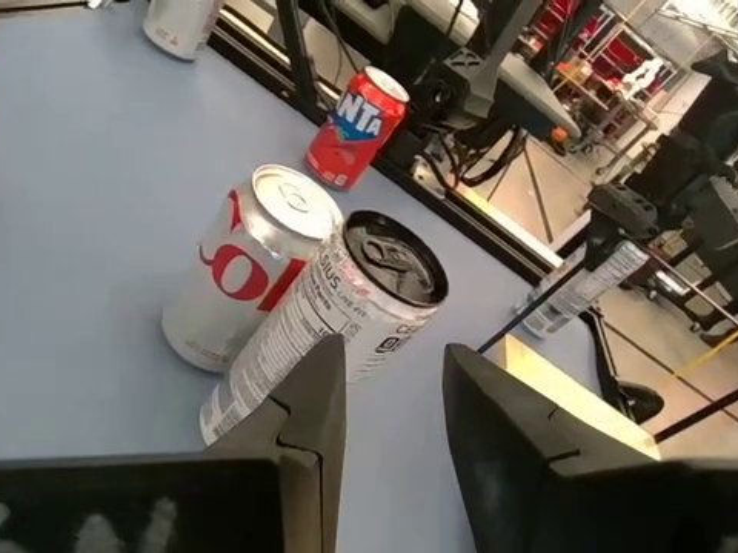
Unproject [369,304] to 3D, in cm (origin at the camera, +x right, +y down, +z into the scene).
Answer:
(0.0, 1.1, 19.6)

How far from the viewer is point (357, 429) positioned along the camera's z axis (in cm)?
35.3

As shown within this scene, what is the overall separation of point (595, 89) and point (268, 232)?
452.5 cm

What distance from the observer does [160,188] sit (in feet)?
1.302

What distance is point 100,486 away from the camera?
0.116 ft

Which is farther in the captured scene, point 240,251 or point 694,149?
point 694,149

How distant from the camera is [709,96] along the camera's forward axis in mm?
444

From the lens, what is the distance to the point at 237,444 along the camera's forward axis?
0.201ft

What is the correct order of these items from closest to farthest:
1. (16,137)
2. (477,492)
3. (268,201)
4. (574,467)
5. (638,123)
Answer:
(574,467), (477,492), (268,201), (16,137), (638,123)

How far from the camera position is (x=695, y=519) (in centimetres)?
3.9

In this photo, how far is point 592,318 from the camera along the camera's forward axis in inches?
28.56

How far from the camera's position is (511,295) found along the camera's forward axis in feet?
2.152

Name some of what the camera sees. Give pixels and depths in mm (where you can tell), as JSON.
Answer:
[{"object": "black-topped can", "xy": [320, 331]}, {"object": "silver can", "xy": [243, 261], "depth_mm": 254}]

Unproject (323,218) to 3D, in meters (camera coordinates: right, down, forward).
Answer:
(-0.024, -0.031, 0.268)

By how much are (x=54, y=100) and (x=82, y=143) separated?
5.1 centimetres

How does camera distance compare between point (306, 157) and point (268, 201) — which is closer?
point (268, 201)

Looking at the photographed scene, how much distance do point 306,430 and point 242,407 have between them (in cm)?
19.8

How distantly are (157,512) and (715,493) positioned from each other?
0.042 meters
